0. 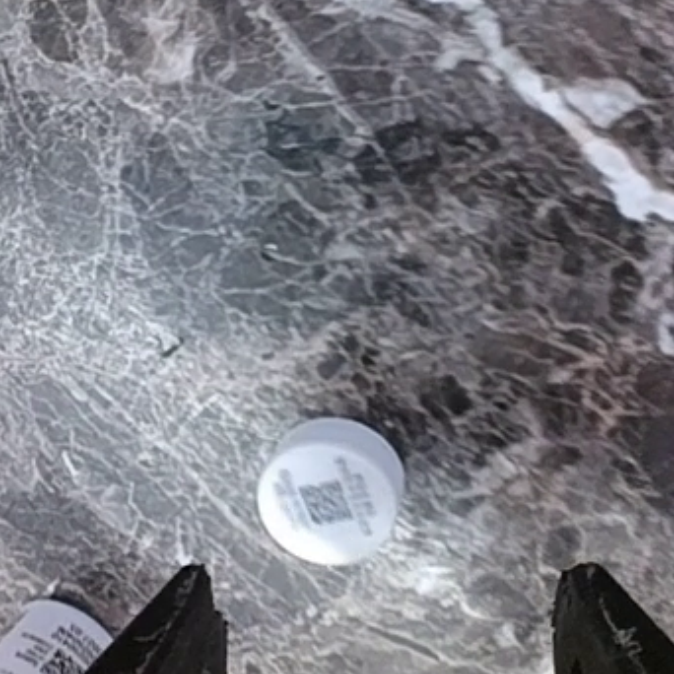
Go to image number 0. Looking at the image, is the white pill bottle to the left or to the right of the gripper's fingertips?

left

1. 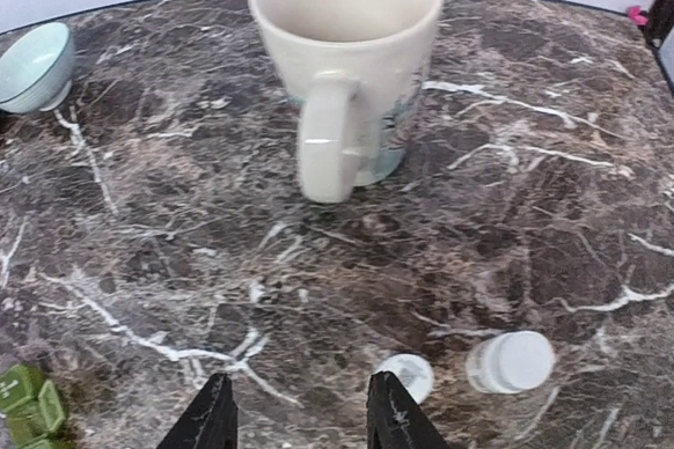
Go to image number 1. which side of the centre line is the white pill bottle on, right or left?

right

